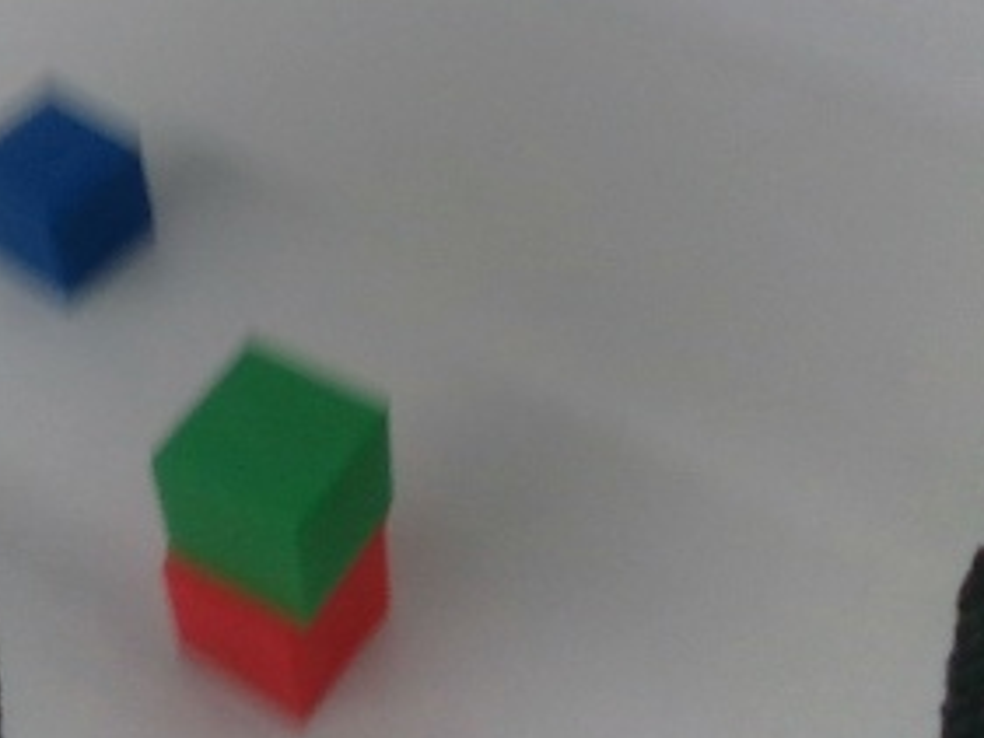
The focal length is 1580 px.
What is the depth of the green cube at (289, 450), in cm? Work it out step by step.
Real size ≈ 6.4 cm
Edges: (220, 574), (329, 382)
Size in the image = sqrt((329 - 220)^2 + (574 - 382)^2) = 221 px
Distance from the camera = focal length * real size / size in the image = 1580 * 6.4 / 221 = 45.8 cm
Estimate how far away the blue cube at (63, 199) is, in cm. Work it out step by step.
Real size ≈ 6.5 cm
Edges: (10, 128), (110, 263)
Size in the image = sqrt((110 - 10)^2 + (263 - 128)^2) = 168 px
Distance from the camera = focal length * real size / size in the image = 1580 * 6.5 / 168 = 61.1 cm
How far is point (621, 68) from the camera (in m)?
0.713
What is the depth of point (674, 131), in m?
0.683
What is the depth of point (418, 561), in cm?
54.5
